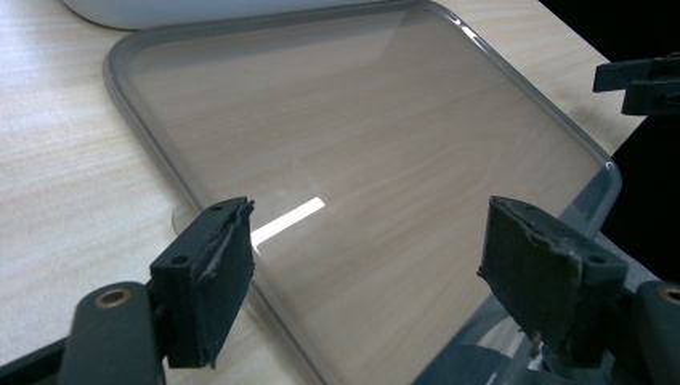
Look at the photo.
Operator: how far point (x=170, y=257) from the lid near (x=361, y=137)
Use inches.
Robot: Roughly 6.1 in.
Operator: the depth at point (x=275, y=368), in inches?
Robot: Close to 4.9 in.
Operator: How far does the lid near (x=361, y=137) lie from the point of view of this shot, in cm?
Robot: Estimated at 20.8 cm.
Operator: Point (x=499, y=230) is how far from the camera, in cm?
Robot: Somewhere near 9.0 cm.
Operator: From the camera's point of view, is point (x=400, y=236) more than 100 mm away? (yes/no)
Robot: Yes
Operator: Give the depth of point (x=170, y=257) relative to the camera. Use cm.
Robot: Maybe 6.7 cm.
